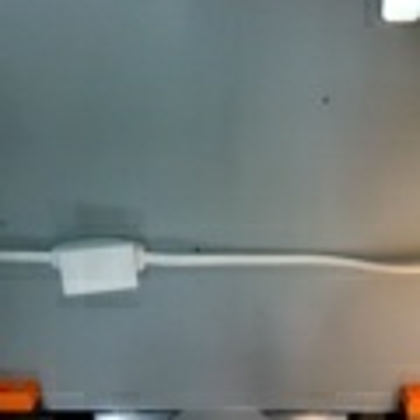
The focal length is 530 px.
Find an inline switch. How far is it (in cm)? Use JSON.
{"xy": [96, 267], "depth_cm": 32.3}
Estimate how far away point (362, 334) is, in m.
0.368
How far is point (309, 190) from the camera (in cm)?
33.4
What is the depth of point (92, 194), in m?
0.334
